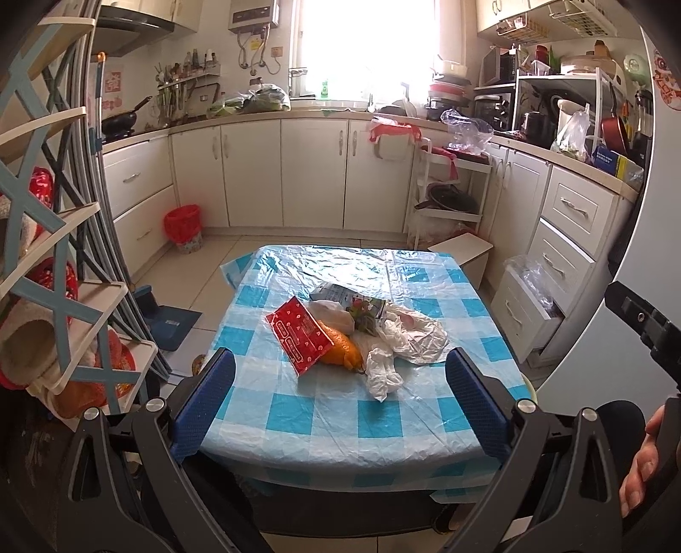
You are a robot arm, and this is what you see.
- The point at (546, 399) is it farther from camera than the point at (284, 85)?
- No.
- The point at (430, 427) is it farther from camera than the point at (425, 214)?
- No.
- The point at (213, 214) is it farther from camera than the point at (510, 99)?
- Yes.
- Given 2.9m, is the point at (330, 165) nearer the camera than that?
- Yes.
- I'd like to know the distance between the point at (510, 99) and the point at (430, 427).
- 1.63m.
